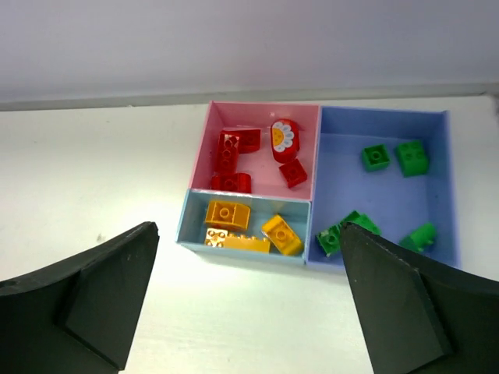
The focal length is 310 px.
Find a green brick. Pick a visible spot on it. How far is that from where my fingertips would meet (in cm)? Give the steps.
Where the fingertips would meet: at (246, 228), depth ≈ 14.9 cm
Green brick: at (411, 155), depth ≈ 43.6 cm
Ahead = object depth − fingertip depth = 43.6 − 14.9 = 28.7 cm
Right of the fingertips ≈ 23.5 cm
Down from the fingertips ≈ -6.4 cm
Distance = √(ahead² + right² + down²) = √(28.7² + 23.5² + (-6.4)²) = 37.6 cm
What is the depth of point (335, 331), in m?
0.390
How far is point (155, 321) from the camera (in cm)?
42.9
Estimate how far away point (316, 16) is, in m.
0.421
